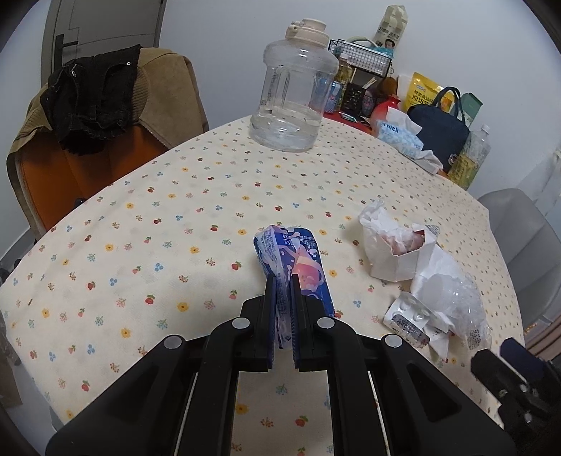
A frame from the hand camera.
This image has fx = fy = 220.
Q: If I'm looking through this camera, how far away is point column 240, row 232?
A: Around 7.8 inches
Q: What's the spatial distance between point column 432, row 136 and point column 240, row 232?
A: Around 27.2 inches
Q: How far from point column 285, row 317 is point column 130, row 154?
A: Around 21.0 inches
Q: How far does the camera sit from point column 432, row 136?
A: Around 21.2 inches
Q: Point column 130, row 154 farther than point column 285, row 317 by?
A: Around 12.1 inches
Q: Please report the distance between the lens and point column 294, row 86.
A: Around 10.7 inches
Q: Is point column 321, row 336 in front of point column 442, row 131, as seen from the camera? Yes or no?
A: Yes
Q: In three-dimensional space, how far apart are point column 321, row 336 and point column 294, row 86?
A: Around 12.4 inches
